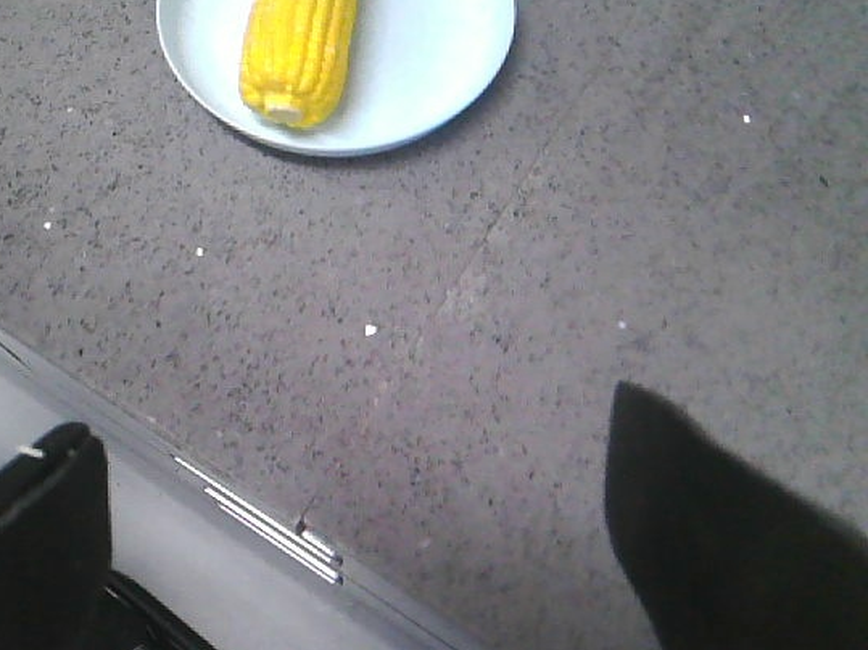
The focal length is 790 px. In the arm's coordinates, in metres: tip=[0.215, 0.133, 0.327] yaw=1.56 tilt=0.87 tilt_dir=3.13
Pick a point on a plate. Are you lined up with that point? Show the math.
Plate: at (434, 36)
Going straight down, the gripper lands at: (366, 618)
Error right in the picture ≈ 0.042 m
Error up in the picture ≈ 0.282 m
Picture right, in the arm's axes = (cos(yaw), sin(yaw)) = (cos(1.56), sin(1.56)) = (0.011, 1.000)
Picture up, in the arm's axes = (-sin(yaw), cos(yaw)) = (-1.000, 0.011)
Move = error right × picture right + error up × picture up = 0.042 × (0.011, 1.000) + 0.282 × (-1.000, 0.011) = (-0.282, 0.045) m
New position = tip + move = (0.215, 0.133) + (-0.282, 0.045) = (-0.067, 0.178) m
Length of the move = √((-0.282)² + 0.045²) = 0.286 m
Lined up (within 0.02 m)? 0.286 ≥ 0.02, so no
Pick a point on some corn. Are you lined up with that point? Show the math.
Corn: at (305, 10)
Going straight down, the gripper lands at: (366, 618)
Error right in the picture ≈ -0.024 m
Error up in the picture ≈ 0.256 m
Picture right, in the arm's axes = (cos(yaw), sin(yaw)) = (cos(1.56), sin(1.56)) = (0.011, 1.000)
Picture up, in the arm's axes = (-sin(yaw), cos(yaw)) = (-1.000, 0.011)
Move = error right × picture right + error up × picture up = -0.024 × (0.011, 1.000) + 0.256 × (-1.000, 0.011) = (-0.256, -0.021) m
New position = tip + move = (0.215, 0.133) + (-0.256, -0.021) = (-0.041, 0.112) m
Length of the move = √((-0.256)² + (-0.021)²) = 0.257 m
Lined up (within 0.02 m)? 0.257 ≥ 0.02, so no
